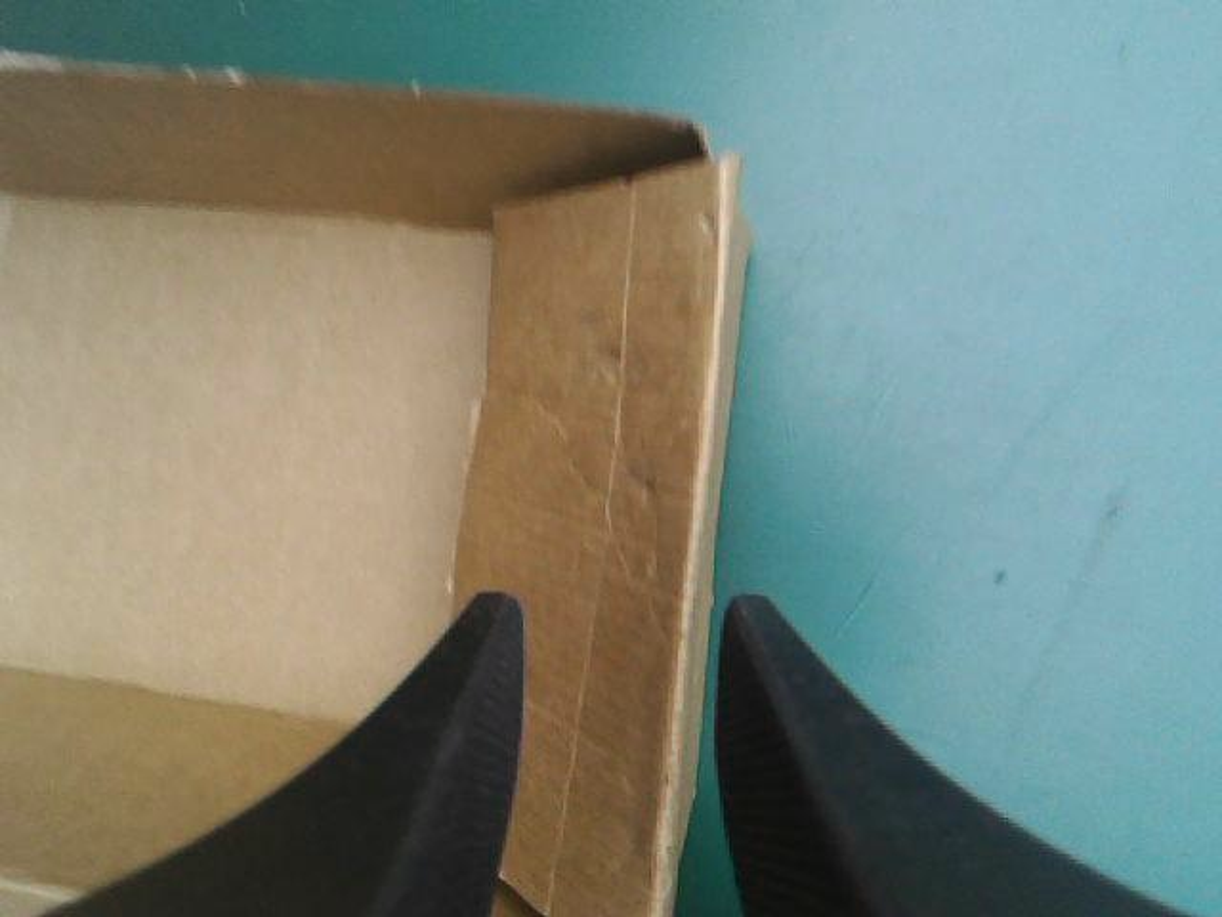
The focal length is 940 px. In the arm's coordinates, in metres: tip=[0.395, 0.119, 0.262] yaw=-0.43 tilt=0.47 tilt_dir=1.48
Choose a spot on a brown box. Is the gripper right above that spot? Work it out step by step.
Brown box: pixel (363, 358)
Spot straight below the gripper: (706, 559)
Error right in the picture ≈ -0.116 m
Error up in the picture ≈ 0.065 m
Picture right, in the arm's axes = (cos(yaw), sin(yaw)) = (cos(-0.43), sin(-0.43)) = (0.909, -0.417)
Picture up, in the arm's axes = (-sin(yaw), cos(yaw)) = (0.417, 0.909)
Move = error right × picture right + error up × picture up = -0.116 × (0.909, -0.417) + 0.065 × (0.417, 0.909) = (-0.078, 0.107) m
Goal = tip + move = (0.395, 0.119) + (-0.078, 0.107) = (0.317, 0.226) m
Length of the move = √((-0.078)² + 0.107²) = 0.132 m
Lined up (within 0.02 m)? 0.132 ≥ 0.02, so no
